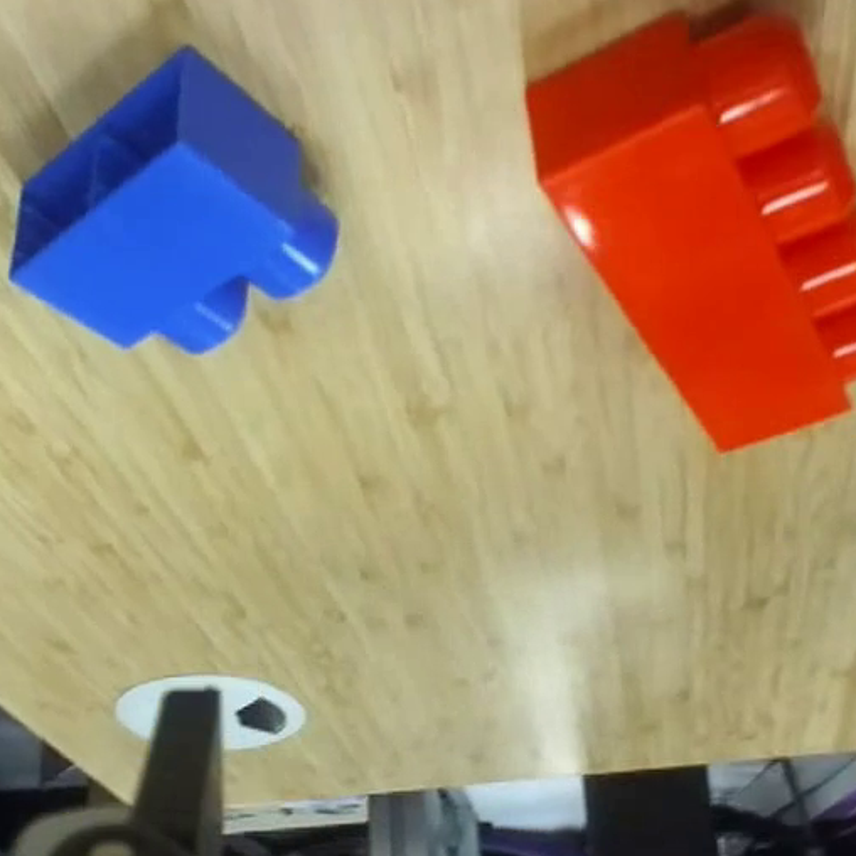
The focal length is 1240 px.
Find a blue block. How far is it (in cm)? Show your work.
Location: (171, 214)
Endpoints: (71, 318), (287, 132)
Size in the image = sqrt((287 - 71)^2 + (318 - 132)^2) = 285 px
Real size ≈ 6.9 cm
Depth = focal length * real size / size in the image = 1240 * 6.9 / 285 = 30.0 cm
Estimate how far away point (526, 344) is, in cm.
36.5
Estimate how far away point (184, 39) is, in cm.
27.5
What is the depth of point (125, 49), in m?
0.278
